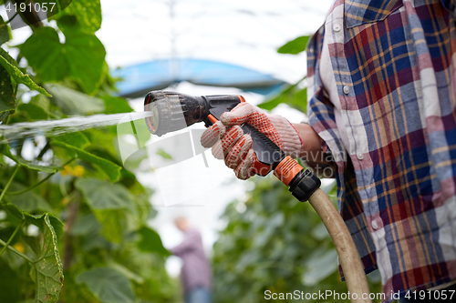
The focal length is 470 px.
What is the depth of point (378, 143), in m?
0.57
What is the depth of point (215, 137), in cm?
58.0
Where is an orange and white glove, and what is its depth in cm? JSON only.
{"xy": [242, 143], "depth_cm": 56.8}
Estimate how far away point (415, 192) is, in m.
0.54
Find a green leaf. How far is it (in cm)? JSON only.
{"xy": [66, 57], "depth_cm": 81.8}
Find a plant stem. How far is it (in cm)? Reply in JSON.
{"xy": [39, 182], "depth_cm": 73.8}
